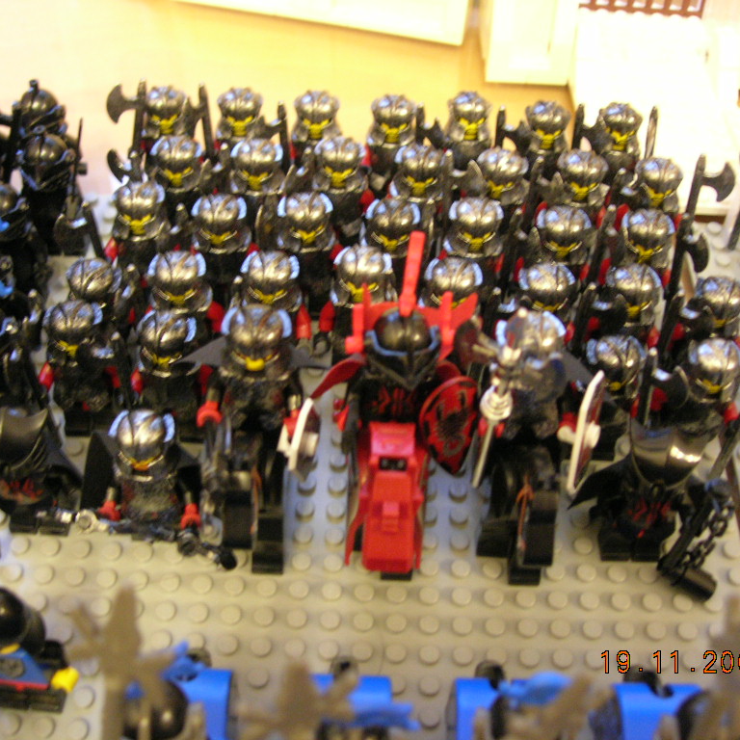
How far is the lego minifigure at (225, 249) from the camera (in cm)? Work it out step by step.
Endpoints: (220, 193), (225, 307)
Actual span: about 3.3 cm
Span in the image = sqrt((225 - 220)^2 + (307 - 193)^2) = 114 px
Focal length: about 1080 px
Distance = focal length * actual span / span in the image = 1080 * 3.3 / 114 = 31.3 cm
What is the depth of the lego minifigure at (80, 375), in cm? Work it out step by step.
Endpoints: (85, 300), (85, 435)
Actual span: about 3.6 cm
Span in the image = 435 - 300 = 135 px
Distance = focal length * actual span / span in the image = 1080 * 3.6 / 135 = 28.8 cm
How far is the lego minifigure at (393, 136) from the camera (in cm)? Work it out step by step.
Endpoints: (397, 94), (383, 195)
Actual span: about 3.2 cm
Span in the image = sqrt((397 - 383)^2 + (195 - 94)^2) = 102 px
Distance = focal length * actual span / span in the image = 1080 * 3.2 / 102 = 33.9 cm
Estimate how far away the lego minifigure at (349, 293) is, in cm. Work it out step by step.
Endpoints: (362, 244), (333, 363)
Actual span: about 3.4 cm
Span in the image = sqrt((362 - 333)^2 + (363 - 244)^2) = 122 px
Distance = focal length * actual span / span in the image = 1080 * 3.4 / 122 = 30.1 cm
